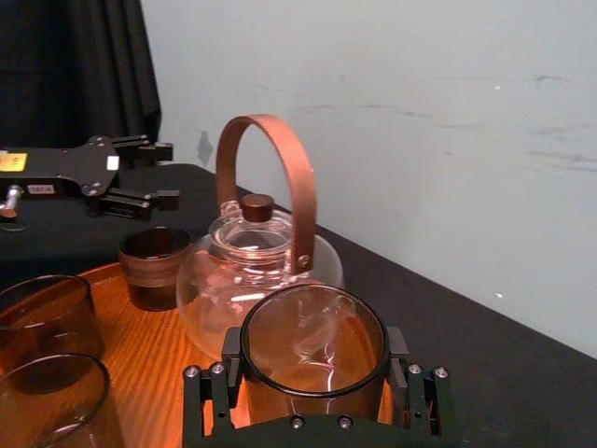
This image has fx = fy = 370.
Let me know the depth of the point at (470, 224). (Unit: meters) Around 0.386 m.
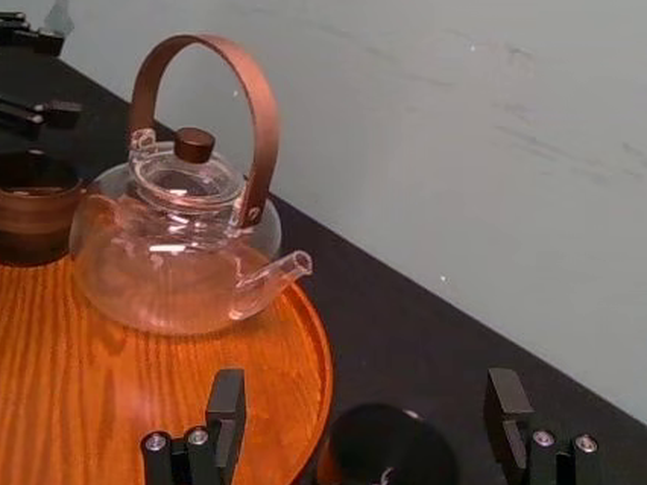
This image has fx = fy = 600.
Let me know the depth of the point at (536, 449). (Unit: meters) Around 0.151 m.
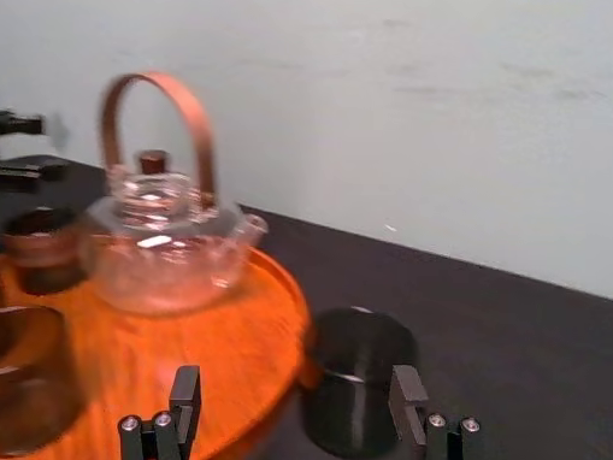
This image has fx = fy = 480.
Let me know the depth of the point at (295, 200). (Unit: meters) Around 0.591 m.
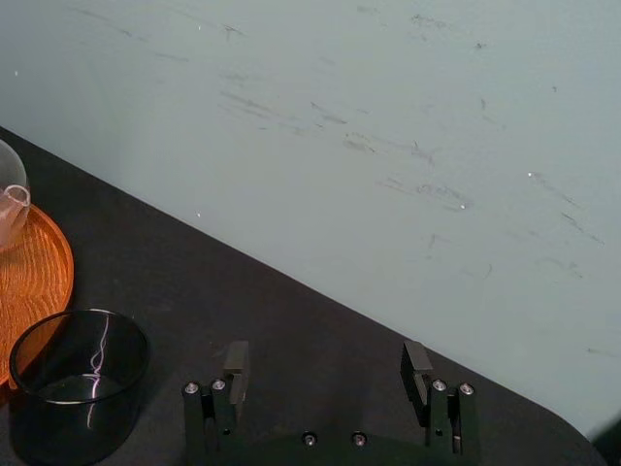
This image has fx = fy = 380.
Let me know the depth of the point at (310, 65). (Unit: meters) Around 0.372 m.
